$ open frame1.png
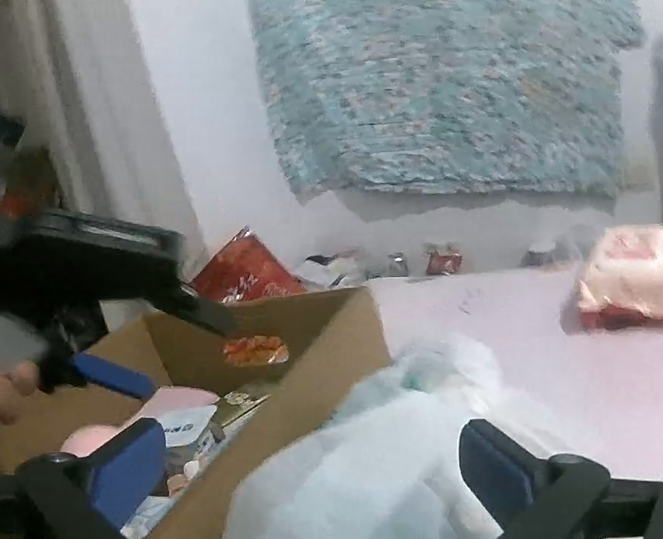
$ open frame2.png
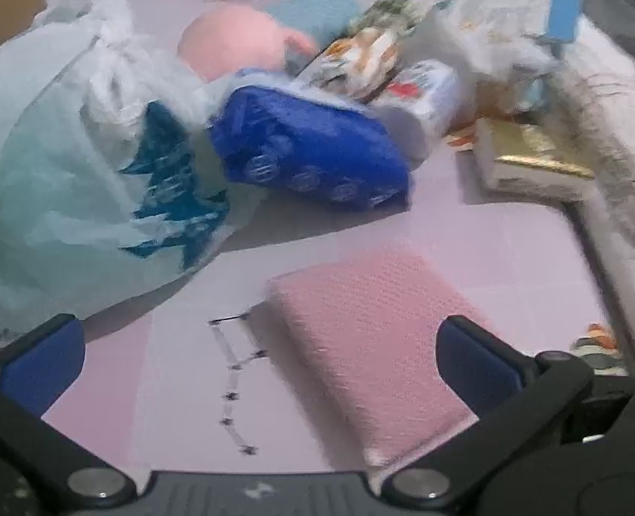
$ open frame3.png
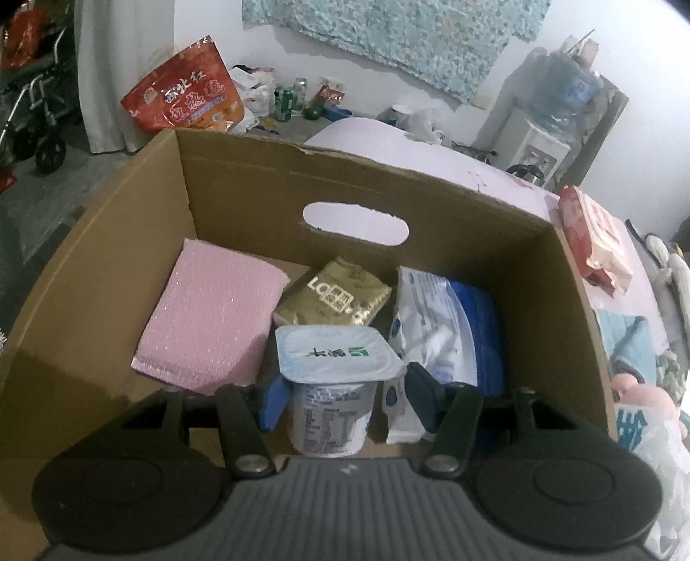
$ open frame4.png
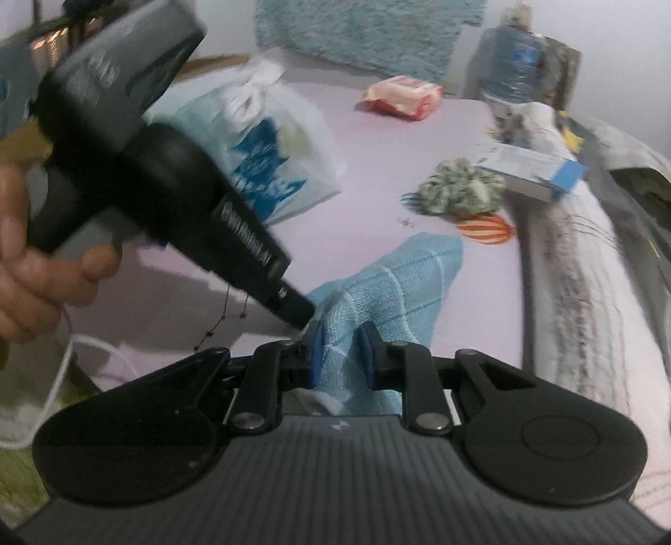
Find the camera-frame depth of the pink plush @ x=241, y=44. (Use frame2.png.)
1.3 ft
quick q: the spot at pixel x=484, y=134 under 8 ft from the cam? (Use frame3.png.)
yes
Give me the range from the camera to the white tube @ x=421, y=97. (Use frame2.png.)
1.2 ft
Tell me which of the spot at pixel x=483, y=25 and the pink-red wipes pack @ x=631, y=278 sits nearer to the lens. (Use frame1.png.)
the pink-red wipes pack @ x=631, y=278
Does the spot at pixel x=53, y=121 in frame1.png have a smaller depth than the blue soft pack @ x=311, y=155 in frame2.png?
no
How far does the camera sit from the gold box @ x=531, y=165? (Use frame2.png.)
1.1 ft
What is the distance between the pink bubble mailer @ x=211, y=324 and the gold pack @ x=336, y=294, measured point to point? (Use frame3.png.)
0.3 ft
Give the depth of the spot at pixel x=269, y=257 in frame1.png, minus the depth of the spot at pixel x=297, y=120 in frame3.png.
1.5 ft
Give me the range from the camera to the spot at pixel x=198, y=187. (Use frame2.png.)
1.0 ft
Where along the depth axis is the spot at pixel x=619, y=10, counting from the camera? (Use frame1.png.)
4.9 ft
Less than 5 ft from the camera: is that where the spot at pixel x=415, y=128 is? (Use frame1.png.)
no
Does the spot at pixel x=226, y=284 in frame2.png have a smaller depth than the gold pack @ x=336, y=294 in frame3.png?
no
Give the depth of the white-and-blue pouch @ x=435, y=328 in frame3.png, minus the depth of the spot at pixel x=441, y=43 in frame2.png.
-0.5 ft
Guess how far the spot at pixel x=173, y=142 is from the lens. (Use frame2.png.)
1.0 ft
